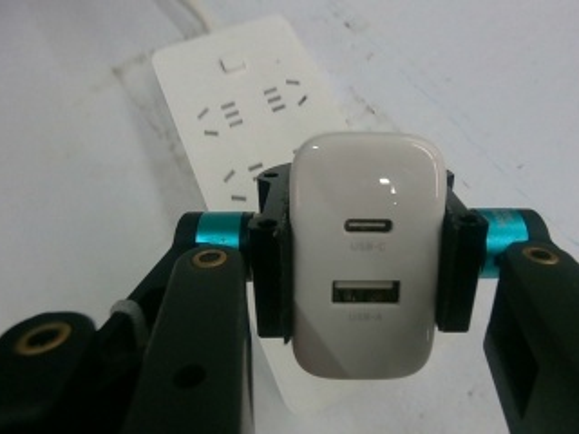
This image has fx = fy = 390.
> Which is more close to camera, the spot at (384, 225) or the spot at (511, 109)?
spot at (384, 225)
> Say the depth of the spot at (178, 301). Answer in centimetres. Just the number.
6.7
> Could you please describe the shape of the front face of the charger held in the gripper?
It is an upright rectangle with rounded corners.
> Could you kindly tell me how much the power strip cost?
I'm sorry, but I can't tell the power strip's price from the photo.
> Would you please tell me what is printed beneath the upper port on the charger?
The faint label beneath the upper port reads "USB-C".
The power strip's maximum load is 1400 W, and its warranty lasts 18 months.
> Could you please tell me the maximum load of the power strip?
It is 1400 W.
> Estimate the real-world distance between the USB charger @ (366, 254) and the spot at (341, 185). Answer in centimetres. Just the number.
1.7
